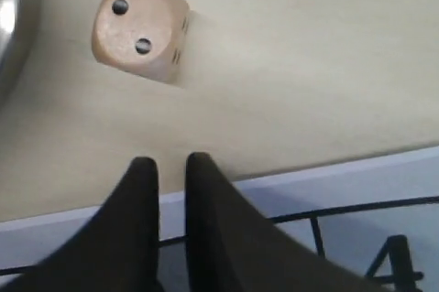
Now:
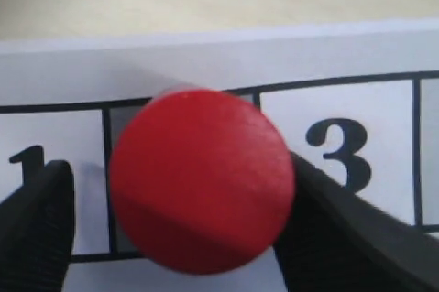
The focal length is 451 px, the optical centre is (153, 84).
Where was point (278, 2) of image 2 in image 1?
hidden
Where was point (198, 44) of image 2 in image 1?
hidden
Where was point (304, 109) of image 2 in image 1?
hidden
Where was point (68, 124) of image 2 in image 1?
hidden
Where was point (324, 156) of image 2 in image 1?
hidden
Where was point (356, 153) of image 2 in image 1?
hidden
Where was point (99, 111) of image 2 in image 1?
hidden
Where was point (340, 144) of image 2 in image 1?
hidden
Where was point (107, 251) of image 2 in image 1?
out of view
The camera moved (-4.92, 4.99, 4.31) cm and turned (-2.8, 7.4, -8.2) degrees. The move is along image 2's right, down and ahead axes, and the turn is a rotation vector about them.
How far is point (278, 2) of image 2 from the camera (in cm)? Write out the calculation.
In image 1: hidden, so can't triangulate
Estimated depth ≈ 13.8 cm
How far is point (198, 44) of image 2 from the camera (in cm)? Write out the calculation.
In image 1: hidden, so can't triangulate
Estimated depth ≈ 13.8 cm
